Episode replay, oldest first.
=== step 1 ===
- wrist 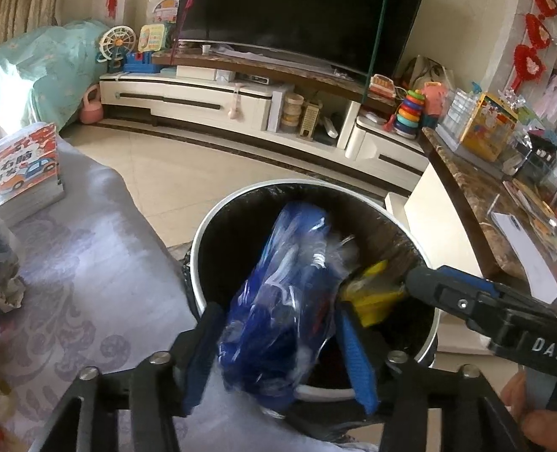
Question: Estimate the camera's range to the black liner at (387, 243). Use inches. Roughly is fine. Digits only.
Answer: 10

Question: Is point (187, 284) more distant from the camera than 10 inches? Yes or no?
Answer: No

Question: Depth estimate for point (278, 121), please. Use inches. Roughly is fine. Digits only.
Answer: 46

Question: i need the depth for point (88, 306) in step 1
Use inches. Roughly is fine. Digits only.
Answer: 6

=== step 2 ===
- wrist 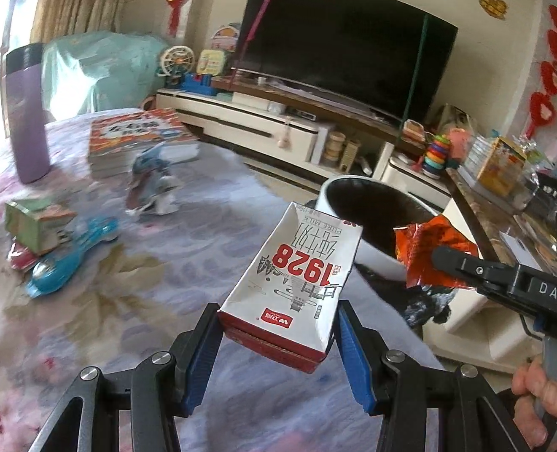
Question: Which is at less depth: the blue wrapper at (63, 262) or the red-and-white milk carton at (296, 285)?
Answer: red-and-white milk carton

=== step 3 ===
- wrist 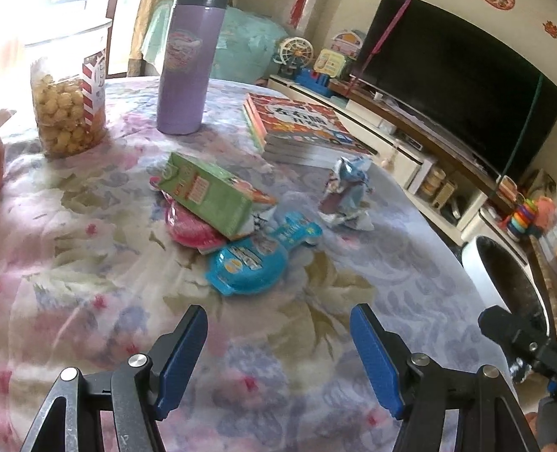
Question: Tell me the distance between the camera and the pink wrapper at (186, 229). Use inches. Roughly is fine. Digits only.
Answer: 7

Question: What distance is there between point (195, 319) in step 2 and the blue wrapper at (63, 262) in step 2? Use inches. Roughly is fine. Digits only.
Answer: 5

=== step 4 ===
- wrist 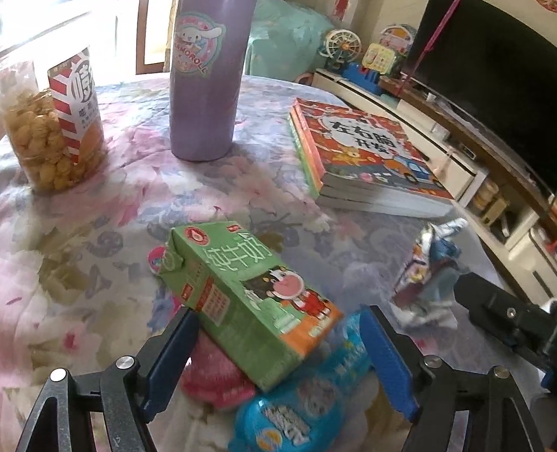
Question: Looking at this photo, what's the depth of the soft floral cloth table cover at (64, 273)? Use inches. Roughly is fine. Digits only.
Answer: 5

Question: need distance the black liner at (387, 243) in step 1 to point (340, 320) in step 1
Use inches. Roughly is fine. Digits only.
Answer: 6

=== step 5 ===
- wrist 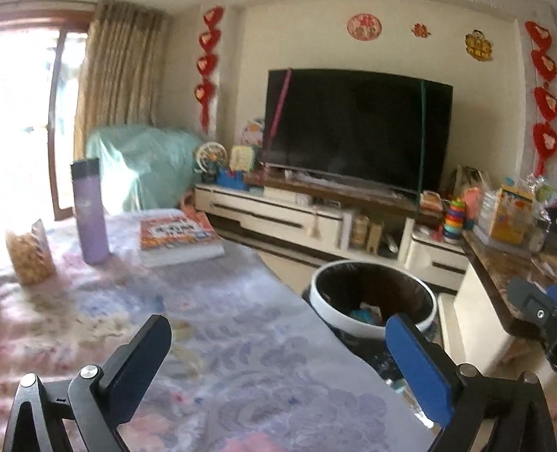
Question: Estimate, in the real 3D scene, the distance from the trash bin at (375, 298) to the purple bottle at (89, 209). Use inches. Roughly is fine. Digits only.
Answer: 22

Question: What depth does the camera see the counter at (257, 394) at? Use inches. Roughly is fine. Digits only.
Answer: 8

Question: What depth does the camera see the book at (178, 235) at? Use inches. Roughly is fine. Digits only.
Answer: 19

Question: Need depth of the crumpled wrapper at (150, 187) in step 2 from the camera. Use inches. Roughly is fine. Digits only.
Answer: 9

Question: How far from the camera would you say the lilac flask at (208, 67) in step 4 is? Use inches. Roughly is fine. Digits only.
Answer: 6

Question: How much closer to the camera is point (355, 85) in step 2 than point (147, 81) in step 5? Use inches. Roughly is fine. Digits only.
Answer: 34

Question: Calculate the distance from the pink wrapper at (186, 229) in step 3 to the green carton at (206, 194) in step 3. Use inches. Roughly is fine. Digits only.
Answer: 1

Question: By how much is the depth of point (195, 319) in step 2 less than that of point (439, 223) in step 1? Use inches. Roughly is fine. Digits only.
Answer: 21

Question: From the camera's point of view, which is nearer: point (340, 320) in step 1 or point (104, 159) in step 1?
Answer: point (340, 320) in step 1

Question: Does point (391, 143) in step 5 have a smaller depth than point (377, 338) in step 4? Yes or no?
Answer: No

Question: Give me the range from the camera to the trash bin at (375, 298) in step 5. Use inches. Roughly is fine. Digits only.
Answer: 18

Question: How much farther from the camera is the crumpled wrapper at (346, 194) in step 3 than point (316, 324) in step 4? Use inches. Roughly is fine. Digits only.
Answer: 6

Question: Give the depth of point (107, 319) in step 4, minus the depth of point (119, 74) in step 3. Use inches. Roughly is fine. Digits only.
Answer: -60

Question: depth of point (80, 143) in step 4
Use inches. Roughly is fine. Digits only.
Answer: 6

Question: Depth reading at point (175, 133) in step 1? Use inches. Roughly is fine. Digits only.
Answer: 50

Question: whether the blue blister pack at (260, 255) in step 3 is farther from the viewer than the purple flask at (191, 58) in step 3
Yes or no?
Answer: No

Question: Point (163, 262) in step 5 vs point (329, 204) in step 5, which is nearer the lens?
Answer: point (163, 262) in step 5

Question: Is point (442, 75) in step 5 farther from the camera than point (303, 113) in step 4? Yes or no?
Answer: Yes

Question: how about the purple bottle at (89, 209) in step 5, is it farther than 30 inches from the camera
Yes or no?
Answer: No

